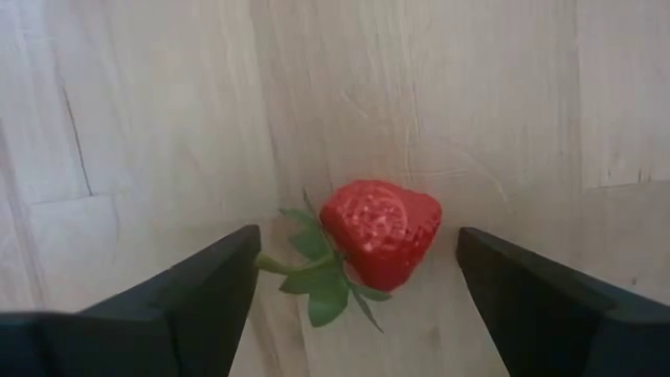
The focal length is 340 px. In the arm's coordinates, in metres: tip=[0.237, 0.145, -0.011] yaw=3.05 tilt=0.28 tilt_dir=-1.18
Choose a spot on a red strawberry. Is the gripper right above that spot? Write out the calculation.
Red strawberry: pixel (379, 233)
Spot straight below the gripper: (366, 245)
Offset right in the picture ≈ 0.004 m
Offset up in the picture ≈ 0.008 m
Picture right, in the arm's axes = (cos(yaw), sin(yaw)) = (cos(3.05), sin(3.05)) = (-0.996, 0.091)
Picture up, in the arm's axes = (-sin(yaw), cos(yaw)) = (-0.091, -0.996)
Move = offset right × picture right + offset up × picture up = 0.004 × (-0.996, 0.091) + 0.008 × (-0.091, -0.996) = (-0.005, -0.008) m
Target = tip + move = (0.237, 0.145) + (-0.005, -0.008) = (0.232, 0.137) m
Distance to move = √((-0.005)² + (-0.008)²) = 0.009 m
Lined up (within 0.02 m)? 0.009 < 0.02, so yes
